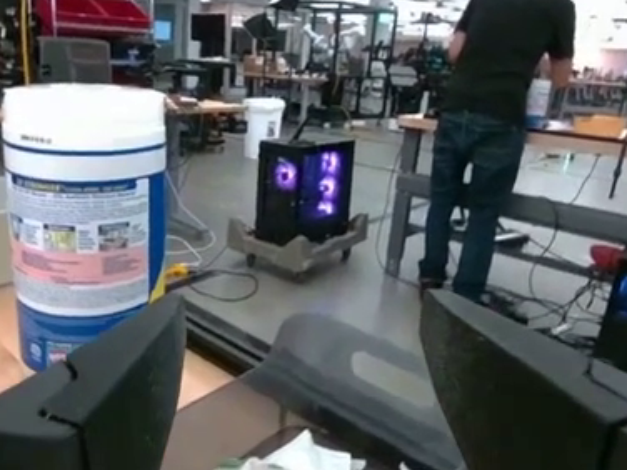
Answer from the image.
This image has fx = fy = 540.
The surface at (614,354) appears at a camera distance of 1912 millimeters.
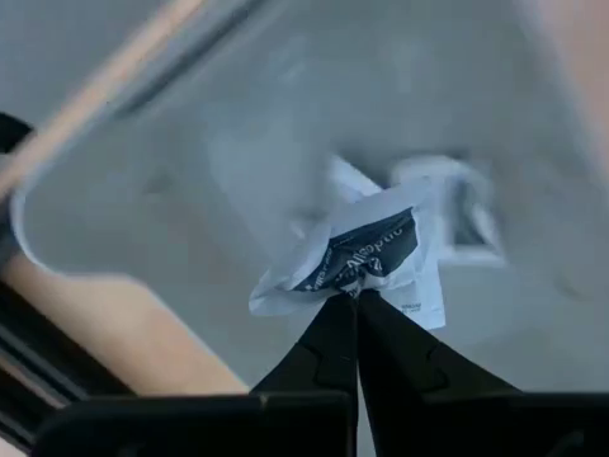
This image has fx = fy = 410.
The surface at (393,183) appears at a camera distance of 176 millimeters.
